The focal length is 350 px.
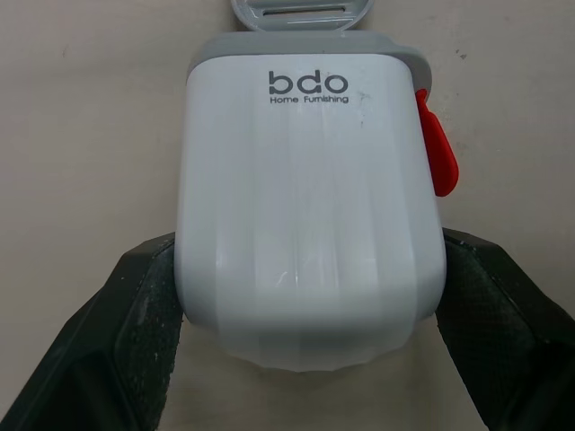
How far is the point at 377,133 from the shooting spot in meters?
0.082

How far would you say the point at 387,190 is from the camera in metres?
0.077

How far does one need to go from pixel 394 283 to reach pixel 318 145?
0.034 metres

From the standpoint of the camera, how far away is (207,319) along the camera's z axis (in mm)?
71

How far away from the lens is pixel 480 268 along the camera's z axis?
0.070 meters

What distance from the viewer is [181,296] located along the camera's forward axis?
7.4 cm

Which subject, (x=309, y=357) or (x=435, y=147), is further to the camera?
(x=435, y=147)

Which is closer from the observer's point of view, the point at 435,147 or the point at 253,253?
the point at 253,253

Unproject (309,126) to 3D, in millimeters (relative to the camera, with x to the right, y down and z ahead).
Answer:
(5, -21, 82)

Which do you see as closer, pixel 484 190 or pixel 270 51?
pixel 270 51

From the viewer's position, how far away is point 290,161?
7.9 cm

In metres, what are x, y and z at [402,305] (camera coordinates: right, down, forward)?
(0.022, 0.018, 0.069)

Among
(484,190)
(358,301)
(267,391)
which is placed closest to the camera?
(358,301)

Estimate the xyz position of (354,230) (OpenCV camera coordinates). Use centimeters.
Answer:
(1.4, 0.3, 7.3)

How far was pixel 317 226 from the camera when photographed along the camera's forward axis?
0.240 ft

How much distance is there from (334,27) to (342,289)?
106 millimetres

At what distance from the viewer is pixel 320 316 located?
0.221 ft

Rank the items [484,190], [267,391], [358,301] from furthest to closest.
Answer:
1. [484,190]
2. [267,391]
3. [358,301]

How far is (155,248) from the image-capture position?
0.262 feet

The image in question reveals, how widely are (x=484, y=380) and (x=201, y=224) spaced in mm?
65

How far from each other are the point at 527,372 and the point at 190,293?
6.2 centimetres
